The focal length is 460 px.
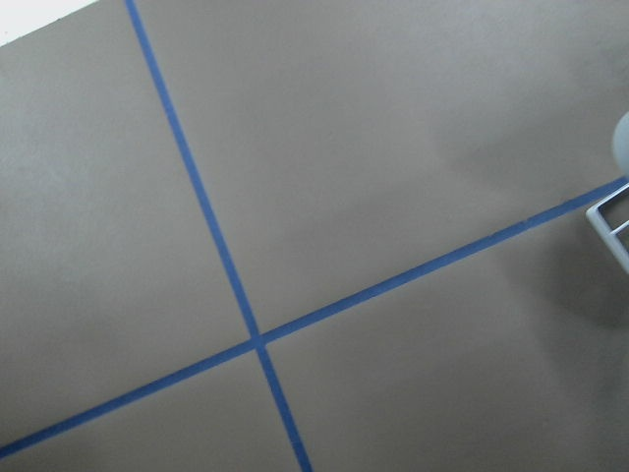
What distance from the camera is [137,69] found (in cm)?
47.7

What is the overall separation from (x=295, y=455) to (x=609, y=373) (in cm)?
28.3

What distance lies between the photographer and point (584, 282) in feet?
1.331

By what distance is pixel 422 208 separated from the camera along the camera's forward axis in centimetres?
42.9

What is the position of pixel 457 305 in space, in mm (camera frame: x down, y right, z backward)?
(60, 129, -413)

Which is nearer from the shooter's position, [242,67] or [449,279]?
[449,279]

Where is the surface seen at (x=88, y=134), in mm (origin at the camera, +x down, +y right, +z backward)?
(-108, -233, -470)

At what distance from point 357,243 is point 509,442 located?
0.711 feet

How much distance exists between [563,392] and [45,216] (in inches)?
20.28

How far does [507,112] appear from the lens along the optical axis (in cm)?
43.5

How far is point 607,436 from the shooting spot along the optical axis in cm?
38.5

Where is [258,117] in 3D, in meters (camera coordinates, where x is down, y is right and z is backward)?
(-0.121, -0.056, -0.457)

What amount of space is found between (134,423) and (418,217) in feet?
1.068

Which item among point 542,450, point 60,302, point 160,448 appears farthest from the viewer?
point 60,302

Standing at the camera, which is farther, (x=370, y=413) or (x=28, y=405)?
(x=28, y=405)

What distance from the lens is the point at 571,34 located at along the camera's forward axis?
0.440 metres

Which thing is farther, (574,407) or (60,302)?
(60,302)

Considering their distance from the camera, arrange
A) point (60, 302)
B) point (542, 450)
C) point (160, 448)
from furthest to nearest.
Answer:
point (60, 302)
point (160, 448)
point (542, 450)

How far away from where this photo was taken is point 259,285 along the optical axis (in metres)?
0.432

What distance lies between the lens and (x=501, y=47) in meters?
0.445

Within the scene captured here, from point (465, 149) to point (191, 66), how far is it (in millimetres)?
289

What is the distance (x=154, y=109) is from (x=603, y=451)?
1.710ft

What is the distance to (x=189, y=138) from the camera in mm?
460
